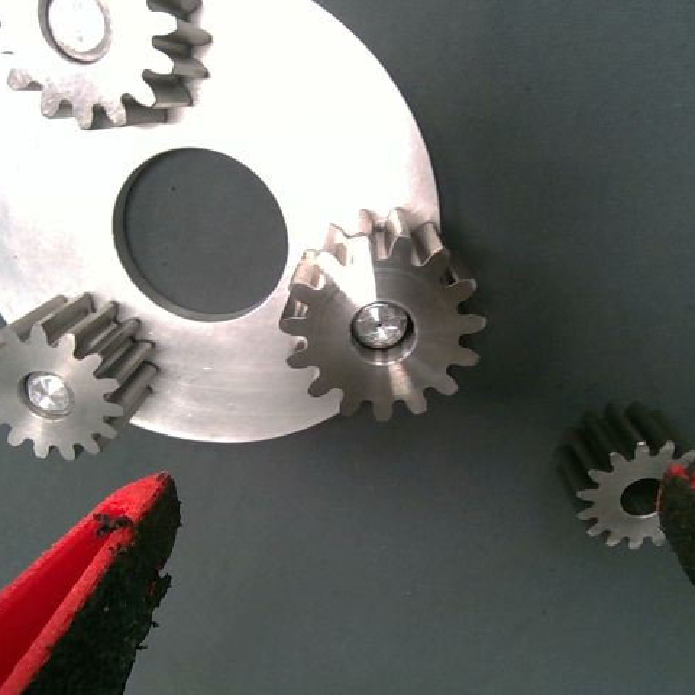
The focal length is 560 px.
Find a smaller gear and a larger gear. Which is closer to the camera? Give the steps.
Smaller gear: pixel (64, 372), depth ~ 14.6 cm
Larger gear: pixel (109, 61), depth ~ 11.7 cm
Comparison: 11.7 < 14.6
Answer: larger gear
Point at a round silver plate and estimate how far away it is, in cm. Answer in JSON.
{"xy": [296, 102], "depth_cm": 14.4}
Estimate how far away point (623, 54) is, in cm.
14.7
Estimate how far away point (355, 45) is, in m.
0.14
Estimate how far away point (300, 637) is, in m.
0.23
